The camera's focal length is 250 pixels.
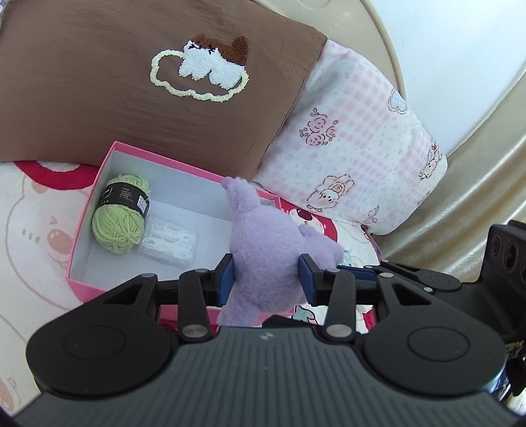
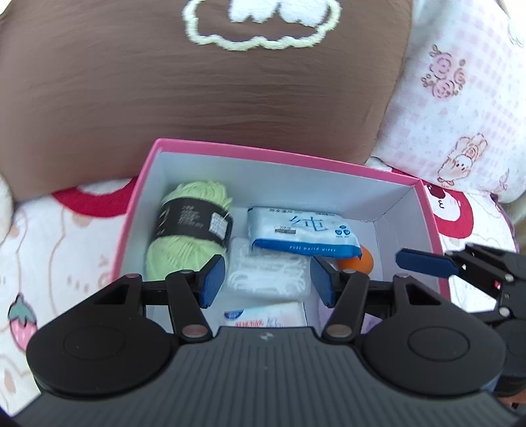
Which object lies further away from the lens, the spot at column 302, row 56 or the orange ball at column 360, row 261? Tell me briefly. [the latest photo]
The orange ball at column 360, row 261.
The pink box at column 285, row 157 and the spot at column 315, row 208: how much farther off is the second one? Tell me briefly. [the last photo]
My estimate is 0.077 m.
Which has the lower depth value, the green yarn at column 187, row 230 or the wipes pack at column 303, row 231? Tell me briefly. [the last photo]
The green yarn, it seems.
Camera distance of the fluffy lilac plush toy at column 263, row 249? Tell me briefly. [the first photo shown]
Somewhere near 0.135 m.
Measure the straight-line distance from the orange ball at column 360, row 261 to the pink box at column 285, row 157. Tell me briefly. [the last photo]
roughly 0.144 m
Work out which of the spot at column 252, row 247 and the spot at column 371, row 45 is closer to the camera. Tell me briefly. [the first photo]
Looks like the spot at column 252, row 247.
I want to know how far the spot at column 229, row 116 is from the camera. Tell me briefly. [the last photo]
Roughly 0.243 m from the viewpoint.
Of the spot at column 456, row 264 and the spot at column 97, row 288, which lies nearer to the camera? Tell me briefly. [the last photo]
The spot at column 456, row 264 is closer.
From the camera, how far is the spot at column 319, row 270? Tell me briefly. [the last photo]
Somewhere near 0.124 m.
